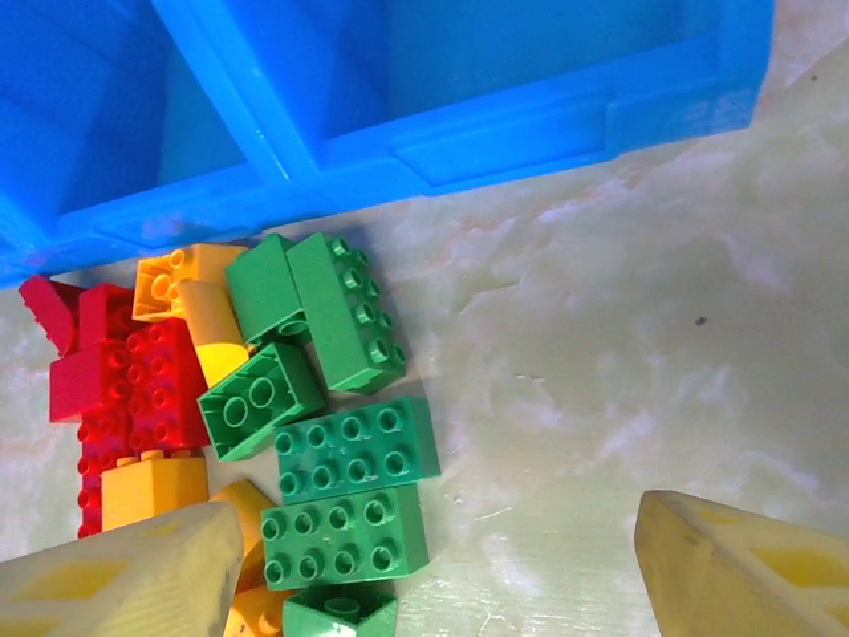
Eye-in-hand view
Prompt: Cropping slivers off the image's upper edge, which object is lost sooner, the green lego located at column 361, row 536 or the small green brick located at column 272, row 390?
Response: the small green brick

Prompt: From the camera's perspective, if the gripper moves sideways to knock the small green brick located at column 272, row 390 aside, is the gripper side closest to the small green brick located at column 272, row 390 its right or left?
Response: left

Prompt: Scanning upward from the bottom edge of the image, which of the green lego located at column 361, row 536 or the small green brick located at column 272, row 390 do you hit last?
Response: the small green brick

